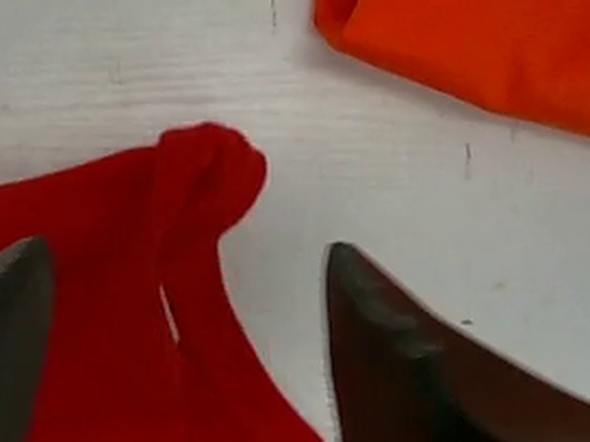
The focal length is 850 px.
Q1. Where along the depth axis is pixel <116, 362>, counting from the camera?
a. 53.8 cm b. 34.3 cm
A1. b.

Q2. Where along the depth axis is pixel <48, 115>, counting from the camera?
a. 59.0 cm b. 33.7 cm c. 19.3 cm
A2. b.

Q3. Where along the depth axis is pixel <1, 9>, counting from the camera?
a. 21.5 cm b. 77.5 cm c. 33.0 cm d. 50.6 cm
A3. c.

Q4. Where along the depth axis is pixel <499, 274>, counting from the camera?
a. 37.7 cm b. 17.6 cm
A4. a.

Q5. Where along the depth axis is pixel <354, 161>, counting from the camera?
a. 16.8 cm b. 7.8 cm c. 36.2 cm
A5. c.

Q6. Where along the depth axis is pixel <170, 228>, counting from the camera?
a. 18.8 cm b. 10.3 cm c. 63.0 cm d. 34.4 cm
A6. d.

